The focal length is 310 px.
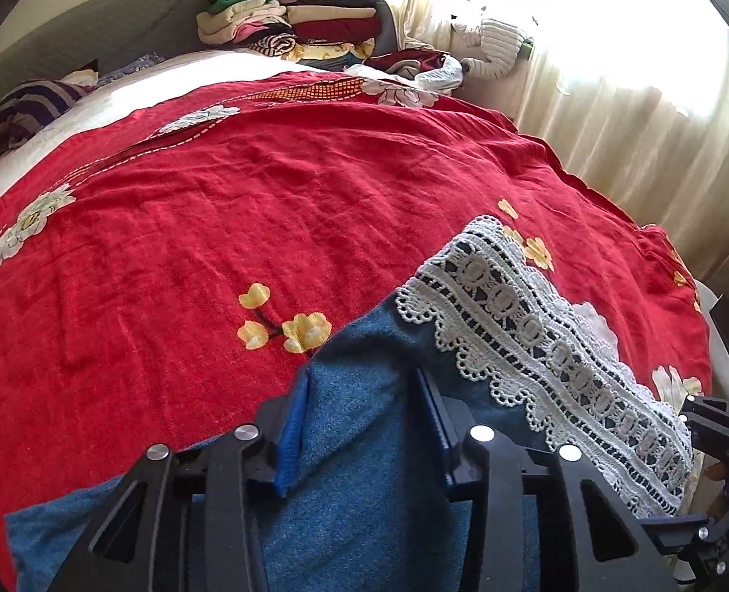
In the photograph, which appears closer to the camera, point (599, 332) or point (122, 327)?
point (122, 327)

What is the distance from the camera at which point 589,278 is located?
173 mm

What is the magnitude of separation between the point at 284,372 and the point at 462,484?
0.081 meters

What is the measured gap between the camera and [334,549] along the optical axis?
66mm

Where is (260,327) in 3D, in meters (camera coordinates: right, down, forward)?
(-0.046, 0.014, 0.130)

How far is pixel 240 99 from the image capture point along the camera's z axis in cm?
31.9

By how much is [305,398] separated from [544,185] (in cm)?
29.1

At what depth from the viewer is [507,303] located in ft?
0.399

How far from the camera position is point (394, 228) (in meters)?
0.175

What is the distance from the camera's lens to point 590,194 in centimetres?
29.4

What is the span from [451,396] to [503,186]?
0.615 feet

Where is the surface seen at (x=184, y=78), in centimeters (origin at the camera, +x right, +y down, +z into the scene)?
(-42.6, -51.7, 49.0)

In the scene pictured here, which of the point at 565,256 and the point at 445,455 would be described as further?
the point at 565,256

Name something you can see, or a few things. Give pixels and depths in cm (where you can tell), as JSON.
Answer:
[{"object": "blue denim pants", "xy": [367, 510], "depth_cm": 7.7}, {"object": "red floral bedspread", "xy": [218, 211], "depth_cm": 17.8}, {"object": "pale curtain", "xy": [641, 112]}]

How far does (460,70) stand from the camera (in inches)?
42.09

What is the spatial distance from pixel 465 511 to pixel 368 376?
0.193 ft

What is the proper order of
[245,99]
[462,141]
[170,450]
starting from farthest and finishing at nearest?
[245,99] → [462,141] → [170,450]

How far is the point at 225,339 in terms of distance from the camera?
0.123 meters
